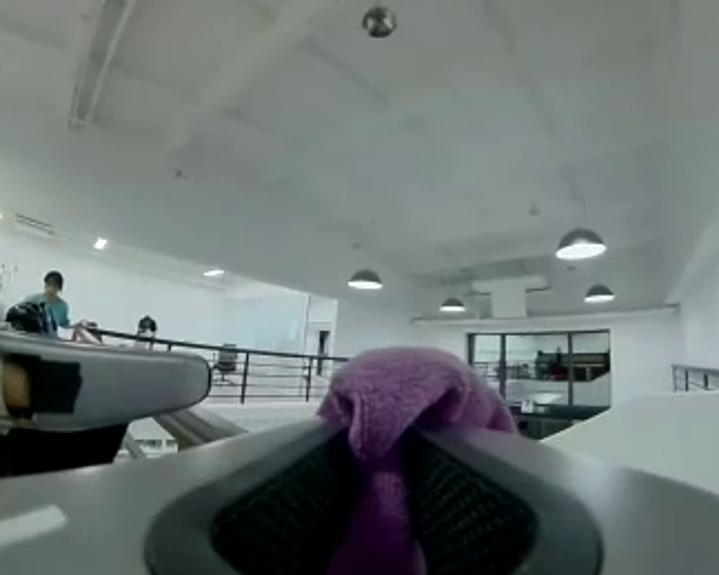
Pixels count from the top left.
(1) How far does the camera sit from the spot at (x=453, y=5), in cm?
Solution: 188.9 cm
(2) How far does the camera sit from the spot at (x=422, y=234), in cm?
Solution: 578.6 cm
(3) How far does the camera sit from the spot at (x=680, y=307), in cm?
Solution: 449.0 cm
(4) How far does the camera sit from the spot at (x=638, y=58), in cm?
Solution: 187.4 cm
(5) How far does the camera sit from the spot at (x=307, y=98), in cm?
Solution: 305.3 cm
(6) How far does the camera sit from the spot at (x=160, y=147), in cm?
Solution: 383.6 cm
